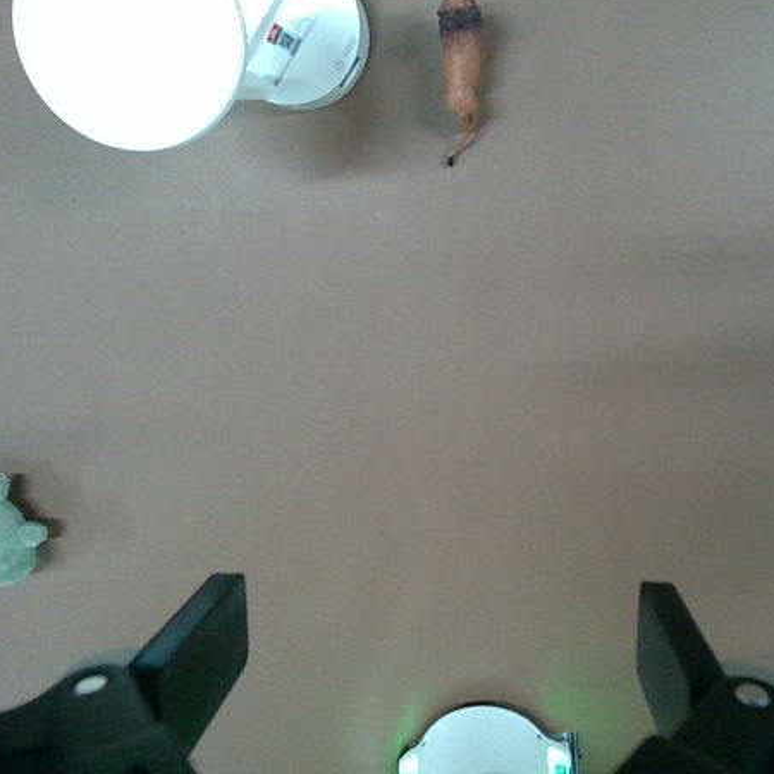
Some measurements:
<question>Suppose you drive the end effector forward by 10 centimetres. Would you still come up short of the white round disc at pixel (x=129, y=42)?</question>
<answer>yep</answer>
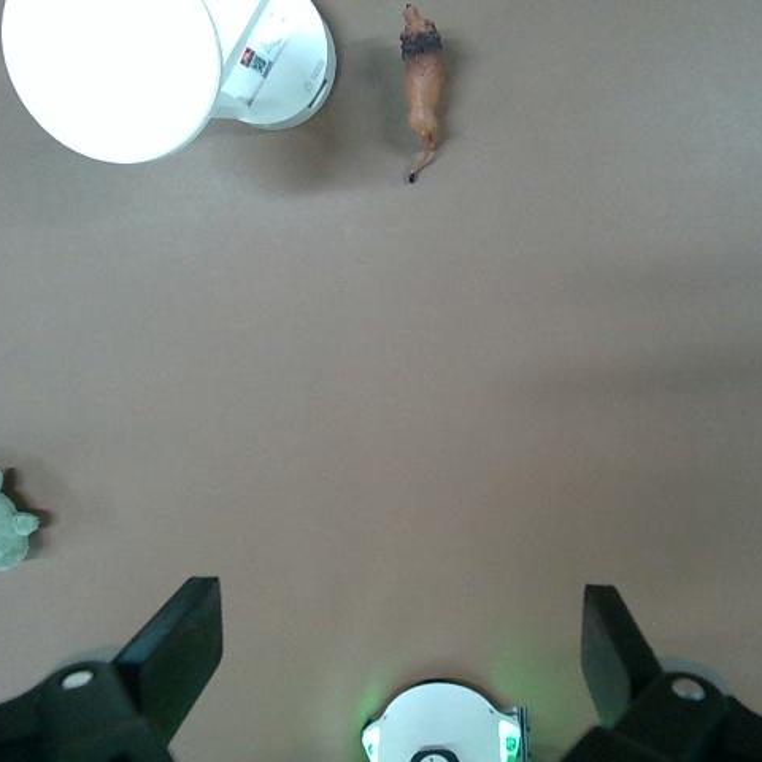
<question>Suppose you drive the end effector forward by 30 centimetres. Would you still come up short of the white round disc?</question>
<answer>nope</answer>
